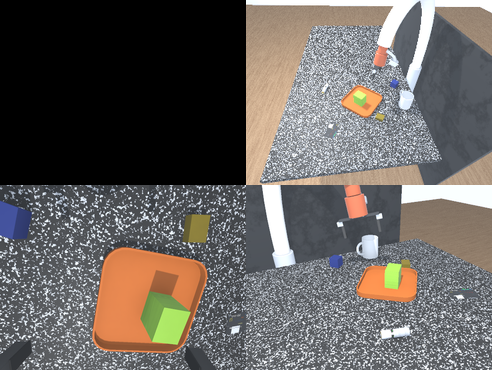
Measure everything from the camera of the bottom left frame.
Does the TCP fall short of the card after 9 centimeters along its heading? (yes/no) yes
Which one's closer to my fingers, the block near (164, 318) or the tray? the block
By how much, and which way, is the card off to the side of the gripper? right by 26.5 centimeters
